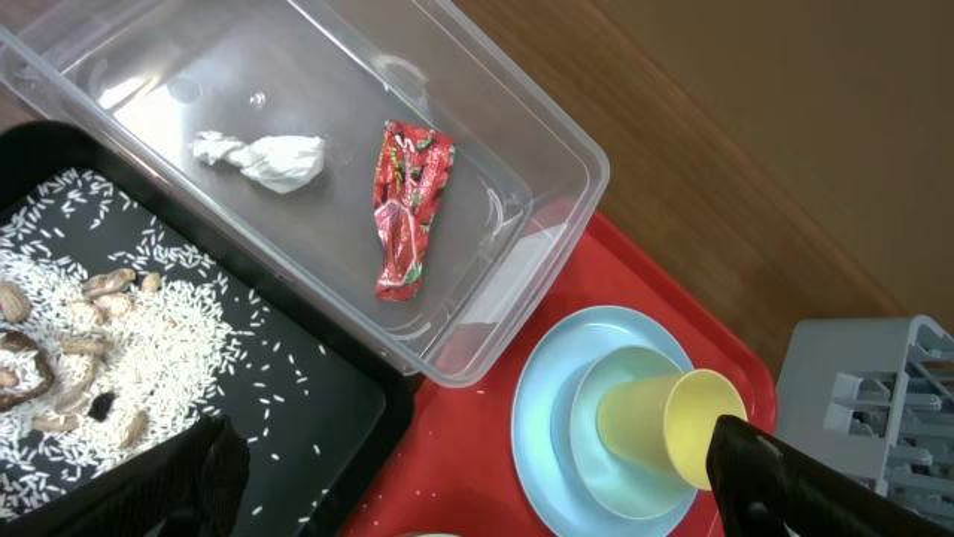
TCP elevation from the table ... 26cm.
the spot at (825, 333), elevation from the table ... 3cm.
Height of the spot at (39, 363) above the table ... 3cm.
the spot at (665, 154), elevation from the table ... 0cm.
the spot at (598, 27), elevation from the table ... 0cm.
